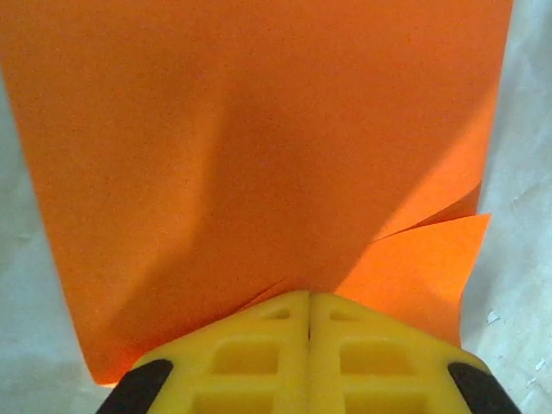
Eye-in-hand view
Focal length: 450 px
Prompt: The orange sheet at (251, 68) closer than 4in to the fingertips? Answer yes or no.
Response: Yes

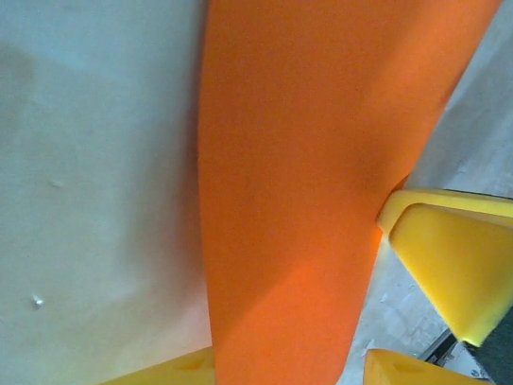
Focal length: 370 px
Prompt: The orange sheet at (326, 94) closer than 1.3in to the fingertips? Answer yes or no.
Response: No

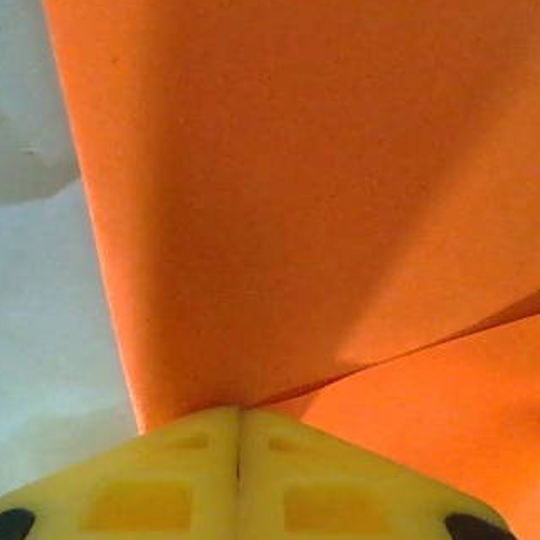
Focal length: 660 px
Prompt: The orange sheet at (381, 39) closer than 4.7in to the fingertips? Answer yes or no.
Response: Yes

